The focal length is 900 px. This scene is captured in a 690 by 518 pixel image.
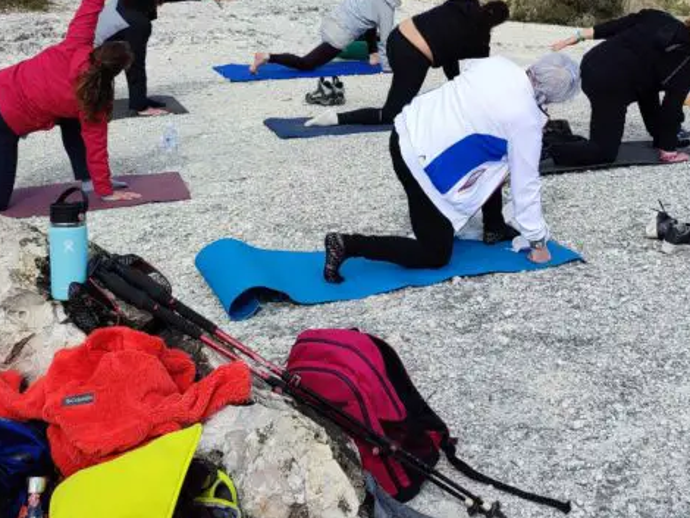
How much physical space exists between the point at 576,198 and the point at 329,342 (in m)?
3.63

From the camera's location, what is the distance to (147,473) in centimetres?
252

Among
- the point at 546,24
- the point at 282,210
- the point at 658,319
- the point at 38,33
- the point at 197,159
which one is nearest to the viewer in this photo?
the point at 658,319

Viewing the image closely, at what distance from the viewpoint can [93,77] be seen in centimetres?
602

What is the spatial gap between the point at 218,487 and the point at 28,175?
5.83 metres

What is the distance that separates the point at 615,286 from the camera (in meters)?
5.18

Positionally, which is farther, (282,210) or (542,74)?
(282,210)

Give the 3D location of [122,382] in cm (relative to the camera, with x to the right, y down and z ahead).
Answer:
(-63, 35, 280)

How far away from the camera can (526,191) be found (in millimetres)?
4635

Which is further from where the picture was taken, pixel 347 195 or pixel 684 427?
pixel 347 195

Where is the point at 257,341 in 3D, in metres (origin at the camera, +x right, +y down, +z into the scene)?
(-0.41, 0.40, 4.69)

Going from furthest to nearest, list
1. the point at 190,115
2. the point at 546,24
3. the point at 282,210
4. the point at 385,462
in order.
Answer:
the point at 546,24
the point at 190,115
the point at 282,210
the point at 385,462

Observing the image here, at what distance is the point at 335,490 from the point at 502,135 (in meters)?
2.16

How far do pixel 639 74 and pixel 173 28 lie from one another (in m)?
8.83

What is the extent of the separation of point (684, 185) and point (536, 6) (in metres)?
12.5

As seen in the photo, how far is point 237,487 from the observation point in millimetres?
2820

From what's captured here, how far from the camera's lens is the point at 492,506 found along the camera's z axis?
335cm

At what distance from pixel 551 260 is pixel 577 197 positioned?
4.68 feet

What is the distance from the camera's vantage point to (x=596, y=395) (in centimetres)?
411

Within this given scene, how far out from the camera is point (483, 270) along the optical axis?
537 cm

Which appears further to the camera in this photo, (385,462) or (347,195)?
(347,195)

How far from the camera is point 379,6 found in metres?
10.3

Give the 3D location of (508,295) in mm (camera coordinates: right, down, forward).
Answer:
(940, 210, 5127)
